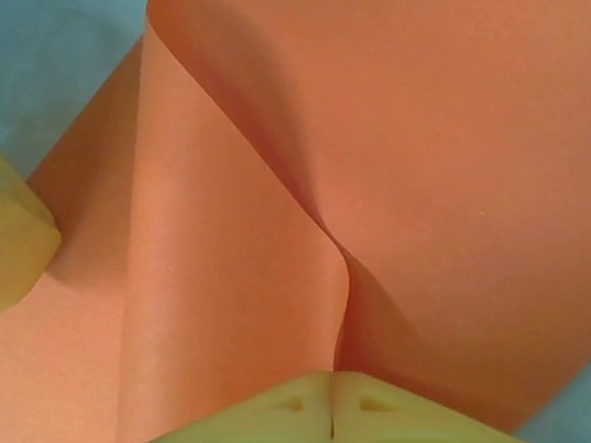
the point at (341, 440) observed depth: 71mm
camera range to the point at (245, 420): 77mm
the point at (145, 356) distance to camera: 103mm
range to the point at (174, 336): 101mm
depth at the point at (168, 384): 101mm
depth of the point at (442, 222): 91mm
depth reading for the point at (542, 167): 85mm
